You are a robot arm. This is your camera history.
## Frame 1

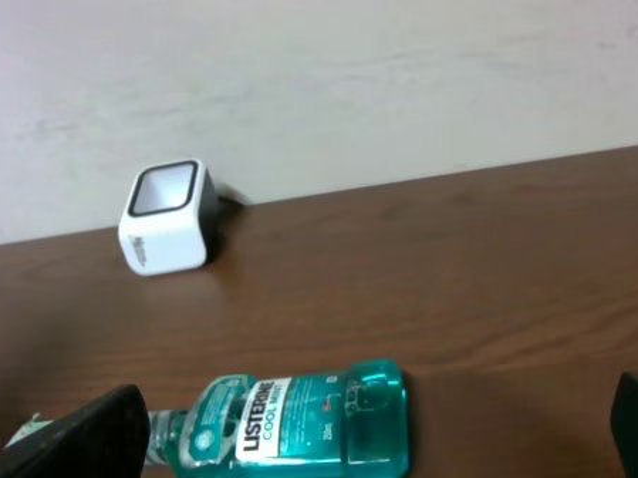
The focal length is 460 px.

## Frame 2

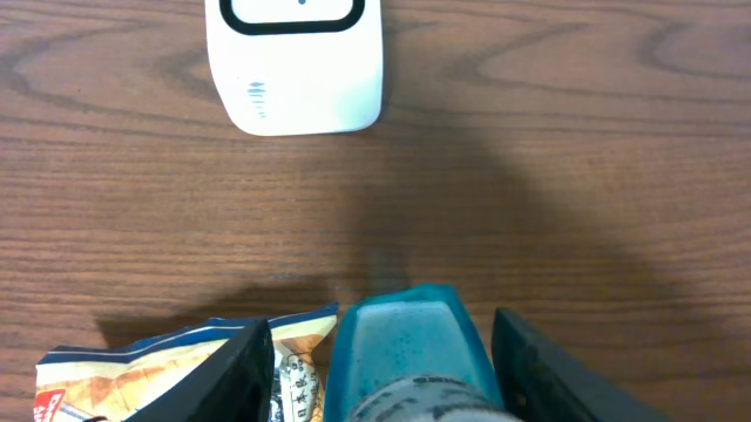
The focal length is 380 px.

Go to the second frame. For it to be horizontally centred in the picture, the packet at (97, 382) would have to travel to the right.
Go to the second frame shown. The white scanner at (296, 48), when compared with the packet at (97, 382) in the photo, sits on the right.
